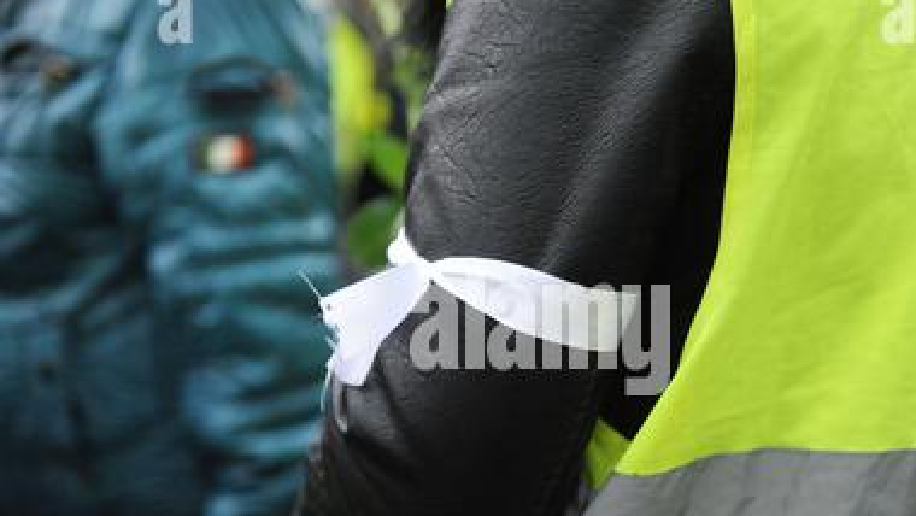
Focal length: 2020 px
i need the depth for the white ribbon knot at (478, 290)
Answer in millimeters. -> 1025 millimeters
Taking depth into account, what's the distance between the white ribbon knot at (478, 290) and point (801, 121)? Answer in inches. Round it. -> 7 inches
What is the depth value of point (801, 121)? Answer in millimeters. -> 1015 millimeters
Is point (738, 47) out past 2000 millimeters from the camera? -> No
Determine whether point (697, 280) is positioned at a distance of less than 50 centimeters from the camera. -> No
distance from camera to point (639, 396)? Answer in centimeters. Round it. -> 108 centimeters
